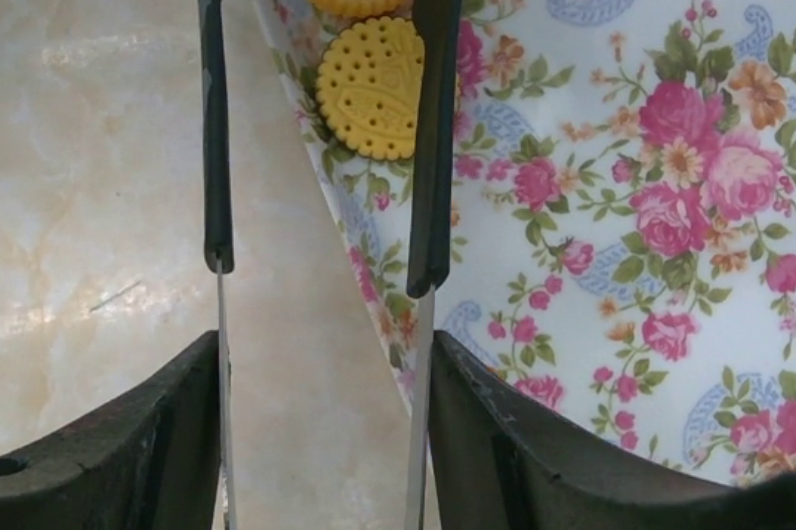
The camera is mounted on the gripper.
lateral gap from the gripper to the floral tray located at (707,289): 136 mm right
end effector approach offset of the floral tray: 59 mm
